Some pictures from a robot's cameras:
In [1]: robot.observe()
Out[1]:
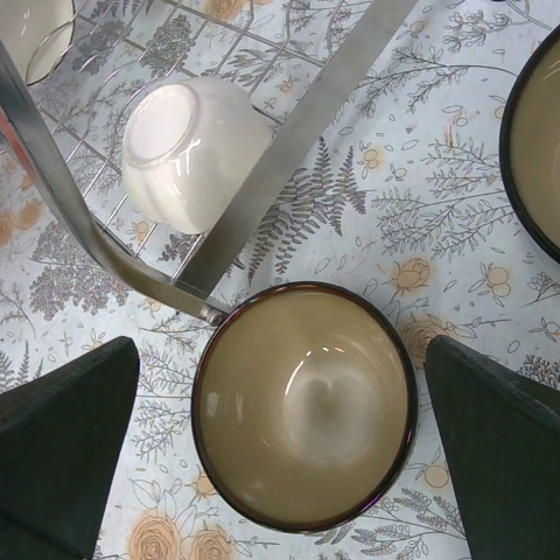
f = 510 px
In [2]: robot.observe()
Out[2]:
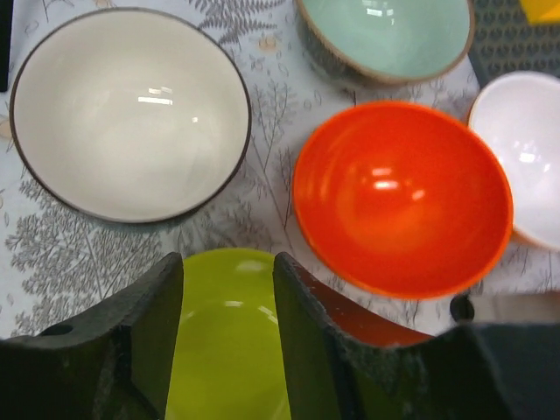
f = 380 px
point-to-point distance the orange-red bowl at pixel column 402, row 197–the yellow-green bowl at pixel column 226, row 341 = 14 cm
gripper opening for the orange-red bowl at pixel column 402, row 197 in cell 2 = 12 cm
